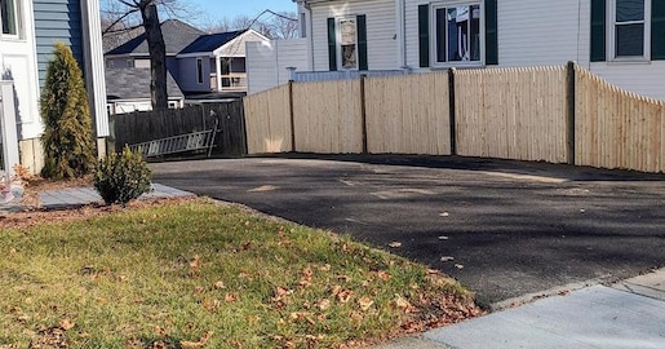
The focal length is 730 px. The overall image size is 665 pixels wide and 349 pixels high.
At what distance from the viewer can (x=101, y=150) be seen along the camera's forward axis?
1269 centimetres

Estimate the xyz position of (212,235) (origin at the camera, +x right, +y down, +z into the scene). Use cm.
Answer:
(-123, 63, 757)

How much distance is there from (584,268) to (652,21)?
9962mm

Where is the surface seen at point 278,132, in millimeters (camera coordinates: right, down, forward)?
(-1437, -1116, 19555)

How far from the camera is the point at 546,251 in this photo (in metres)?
7.18

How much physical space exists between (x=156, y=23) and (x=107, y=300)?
2662 cm

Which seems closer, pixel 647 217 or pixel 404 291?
pixel 404 291

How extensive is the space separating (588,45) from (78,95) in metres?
10.7

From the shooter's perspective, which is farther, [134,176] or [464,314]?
[134,176]

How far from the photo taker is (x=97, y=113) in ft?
42.7

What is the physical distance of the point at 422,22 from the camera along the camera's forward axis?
1940cm

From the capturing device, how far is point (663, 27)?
14.6 meters

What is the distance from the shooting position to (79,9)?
12910 mm

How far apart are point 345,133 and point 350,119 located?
1.30 ft

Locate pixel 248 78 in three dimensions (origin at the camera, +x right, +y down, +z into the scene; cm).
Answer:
(-332, -382, 2922)

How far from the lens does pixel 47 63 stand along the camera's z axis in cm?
1245

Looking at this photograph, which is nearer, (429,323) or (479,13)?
(429,323)

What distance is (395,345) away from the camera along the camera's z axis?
5.07 metres

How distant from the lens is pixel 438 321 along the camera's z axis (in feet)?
18.2

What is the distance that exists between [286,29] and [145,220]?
2768 inches

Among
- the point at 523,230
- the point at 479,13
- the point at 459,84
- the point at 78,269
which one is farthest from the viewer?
the point at 479,13

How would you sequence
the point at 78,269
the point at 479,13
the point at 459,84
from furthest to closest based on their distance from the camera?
the point at 479,13 > the point at 459,84 > the point at 78,269

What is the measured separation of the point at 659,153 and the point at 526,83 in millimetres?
2796
